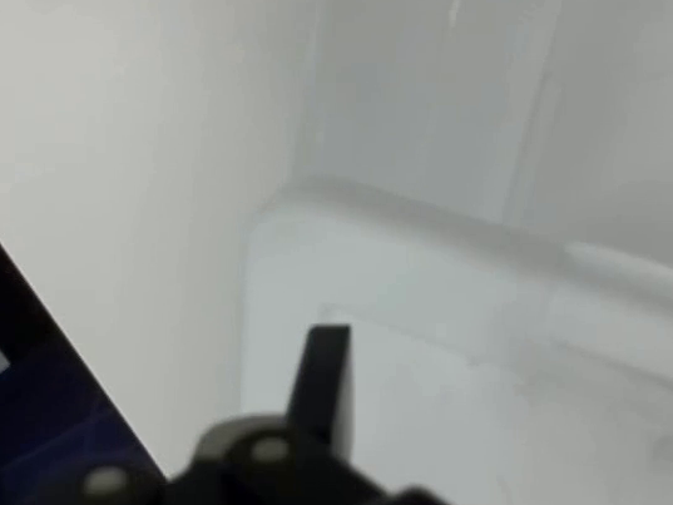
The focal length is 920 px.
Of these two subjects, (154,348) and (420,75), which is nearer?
(420,75)

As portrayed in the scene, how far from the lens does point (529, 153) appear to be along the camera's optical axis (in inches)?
11.82

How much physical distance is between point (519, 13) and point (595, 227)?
74 millimetres

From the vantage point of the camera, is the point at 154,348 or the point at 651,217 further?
the point at 154,348

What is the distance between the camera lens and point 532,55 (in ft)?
0.939

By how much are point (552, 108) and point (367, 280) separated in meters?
0.120

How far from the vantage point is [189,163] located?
37.1 centimetres

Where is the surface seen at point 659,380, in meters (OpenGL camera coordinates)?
(0.064, -0.025, -0.178)

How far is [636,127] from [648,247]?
41mm

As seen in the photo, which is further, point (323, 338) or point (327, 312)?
point (327, 312)

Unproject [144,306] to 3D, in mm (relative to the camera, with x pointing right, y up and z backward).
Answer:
(-84, -24, -419)

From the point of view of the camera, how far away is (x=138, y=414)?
45.5 centimetres

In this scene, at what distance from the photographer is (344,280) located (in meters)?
0.204

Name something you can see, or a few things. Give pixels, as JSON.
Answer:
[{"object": "lid", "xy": [466, 416]}]

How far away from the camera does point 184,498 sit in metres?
0.116

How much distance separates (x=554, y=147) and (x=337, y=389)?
0.183 m

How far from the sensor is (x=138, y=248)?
405 mm

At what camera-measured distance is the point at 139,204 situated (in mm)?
394
